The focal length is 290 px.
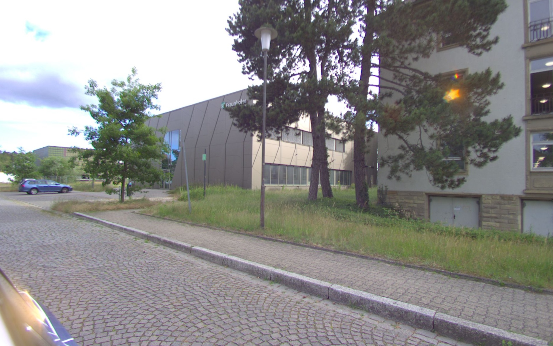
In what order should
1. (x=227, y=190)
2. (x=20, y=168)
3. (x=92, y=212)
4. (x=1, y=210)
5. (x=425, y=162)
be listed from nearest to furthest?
1. (x=425, y=162)
2. (x=92, y=212)
3. (x=1, y=210)
4. (x=227, y=190)
5. (x=20, y=168)

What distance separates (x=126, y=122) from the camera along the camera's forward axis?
16.7 m

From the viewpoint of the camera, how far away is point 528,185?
13829 millimetres

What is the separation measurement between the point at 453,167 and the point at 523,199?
7412 mm

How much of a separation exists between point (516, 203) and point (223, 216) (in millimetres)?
14320

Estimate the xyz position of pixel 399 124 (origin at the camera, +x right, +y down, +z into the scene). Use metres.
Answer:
(4.44, -1.61, 10.06)

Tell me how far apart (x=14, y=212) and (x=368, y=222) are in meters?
15.8

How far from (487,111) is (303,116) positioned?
8.62 meters

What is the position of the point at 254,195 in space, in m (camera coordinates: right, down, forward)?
(-1.28, 1.62, 20.74)

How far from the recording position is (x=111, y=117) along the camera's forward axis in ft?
48.5

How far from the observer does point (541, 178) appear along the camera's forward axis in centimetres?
1353

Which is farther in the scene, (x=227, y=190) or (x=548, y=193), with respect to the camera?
(x=227, y=190)

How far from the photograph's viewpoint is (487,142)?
10.6 m

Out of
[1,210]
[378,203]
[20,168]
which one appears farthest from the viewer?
[20,168]

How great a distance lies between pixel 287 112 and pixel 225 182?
1902cm

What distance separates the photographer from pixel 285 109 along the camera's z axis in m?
11.3

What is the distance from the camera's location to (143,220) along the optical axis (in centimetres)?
1054

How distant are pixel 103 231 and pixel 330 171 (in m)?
13.0

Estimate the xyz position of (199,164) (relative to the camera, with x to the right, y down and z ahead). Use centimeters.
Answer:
(-820, -81, 3225)

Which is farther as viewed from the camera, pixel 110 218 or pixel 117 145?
pixel 117 145

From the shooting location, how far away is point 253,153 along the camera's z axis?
26.8 metres

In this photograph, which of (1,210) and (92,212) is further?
(1,210)

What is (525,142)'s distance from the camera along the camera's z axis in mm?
13980
